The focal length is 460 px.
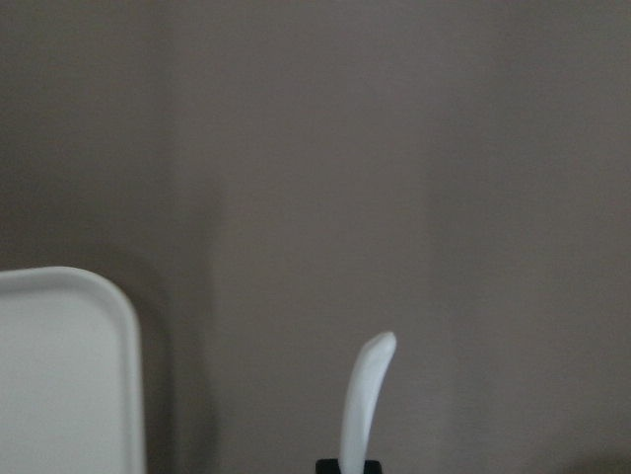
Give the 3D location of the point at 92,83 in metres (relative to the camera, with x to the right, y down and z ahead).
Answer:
(-0.104, -0.073, 0.213)

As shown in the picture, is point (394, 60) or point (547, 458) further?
point (547, 458)

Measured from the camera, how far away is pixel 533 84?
28.2cm

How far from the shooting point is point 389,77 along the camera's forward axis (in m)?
0.26

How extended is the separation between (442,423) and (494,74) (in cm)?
21.0

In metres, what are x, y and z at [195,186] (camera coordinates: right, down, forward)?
(-0.060, -0.027, 0.228)

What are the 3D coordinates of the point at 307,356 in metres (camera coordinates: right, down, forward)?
(-0.005, 0.063, 0.248)

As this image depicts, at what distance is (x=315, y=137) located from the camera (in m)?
0.24

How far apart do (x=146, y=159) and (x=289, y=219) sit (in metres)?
0.08

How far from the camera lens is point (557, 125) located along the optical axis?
288 millimetres

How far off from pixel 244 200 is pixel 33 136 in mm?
99

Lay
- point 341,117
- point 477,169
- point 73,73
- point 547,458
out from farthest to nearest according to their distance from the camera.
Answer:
point 547,458
point 477,169
point 341,117
point 73,73

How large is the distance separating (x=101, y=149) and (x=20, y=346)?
9.7cm

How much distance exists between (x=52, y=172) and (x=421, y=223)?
0.19 metres

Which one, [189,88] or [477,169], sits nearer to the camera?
[189,88]

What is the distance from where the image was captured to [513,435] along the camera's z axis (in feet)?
0.95

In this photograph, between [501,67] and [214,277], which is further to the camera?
[501,67]

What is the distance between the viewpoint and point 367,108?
25.2cm

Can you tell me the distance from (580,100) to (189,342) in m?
0.28

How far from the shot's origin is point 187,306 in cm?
22.9

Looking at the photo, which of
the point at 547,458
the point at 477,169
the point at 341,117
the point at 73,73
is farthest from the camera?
the point at 547,458

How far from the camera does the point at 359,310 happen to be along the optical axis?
256mm

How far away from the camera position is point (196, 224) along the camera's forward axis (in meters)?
0.23
